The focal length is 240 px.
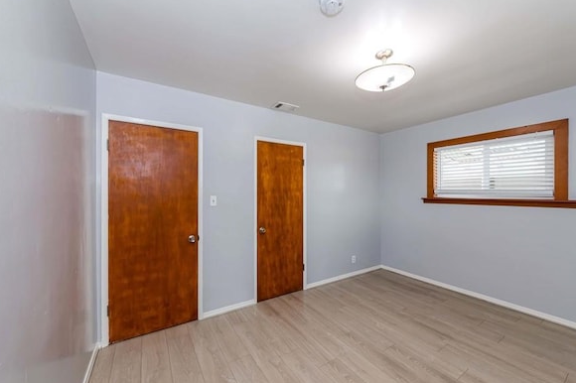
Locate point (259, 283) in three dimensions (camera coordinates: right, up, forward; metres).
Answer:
(-0.35, -1.15, 3.07)

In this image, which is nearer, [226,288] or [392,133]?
[226,288]

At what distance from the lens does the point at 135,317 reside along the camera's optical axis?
2.31 m

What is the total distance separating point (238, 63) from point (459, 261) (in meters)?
3.64

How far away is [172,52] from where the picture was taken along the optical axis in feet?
6.21

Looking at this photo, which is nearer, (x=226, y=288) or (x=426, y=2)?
(x=426, y=2)

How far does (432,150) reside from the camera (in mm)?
3649

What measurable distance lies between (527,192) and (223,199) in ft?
11.4

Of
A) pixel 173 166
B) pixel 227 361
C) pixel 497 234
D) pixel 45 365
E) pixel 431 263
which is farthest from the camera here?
pixel 431 263

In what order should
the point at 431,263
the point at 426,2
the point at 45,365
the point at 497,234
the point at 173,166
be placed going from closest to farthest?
the point at 45,365
the point at 426,2
the point at 173,166
the point at 497,234
the point at 431,263

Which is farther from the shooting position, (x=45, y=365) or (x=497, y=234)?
(x=497, y=234)

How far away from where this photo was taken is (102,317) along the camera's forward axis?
85.8 inches

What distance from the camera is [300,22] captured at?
5.05ft

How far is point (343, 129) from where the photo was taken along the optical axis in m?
3.92

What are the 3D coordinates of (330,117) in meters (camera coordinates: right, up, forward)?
(0.61, 1.07, 3.52)

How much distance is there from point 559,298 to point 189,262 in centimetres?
390

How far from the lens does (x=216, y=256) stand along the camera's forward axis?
108 inches

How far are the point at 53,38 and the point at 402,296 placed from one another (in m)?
3.96

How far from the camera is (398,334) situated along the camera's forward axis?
235cm

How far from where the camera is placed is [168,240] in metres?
2.46

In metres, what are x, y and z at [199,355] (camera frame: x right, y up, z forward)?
(-0.75, -1.39, 2.07)

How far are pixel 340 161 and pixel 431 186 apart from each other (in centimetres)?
141

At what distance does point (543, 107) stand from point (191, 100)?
382cm
